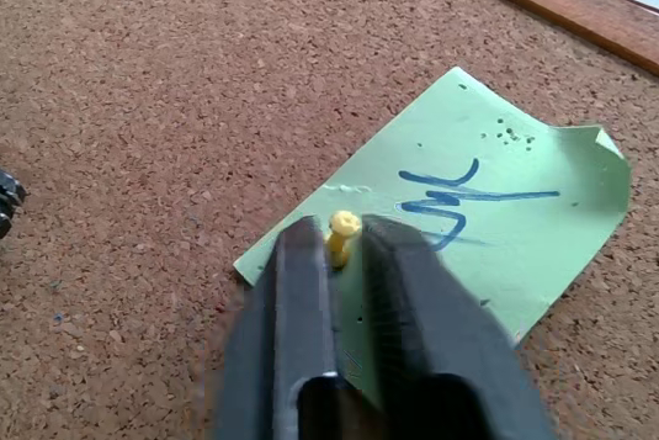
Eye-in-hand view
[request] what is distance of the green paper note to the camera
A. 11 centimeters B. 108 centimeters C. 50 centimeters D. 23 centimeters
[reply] A
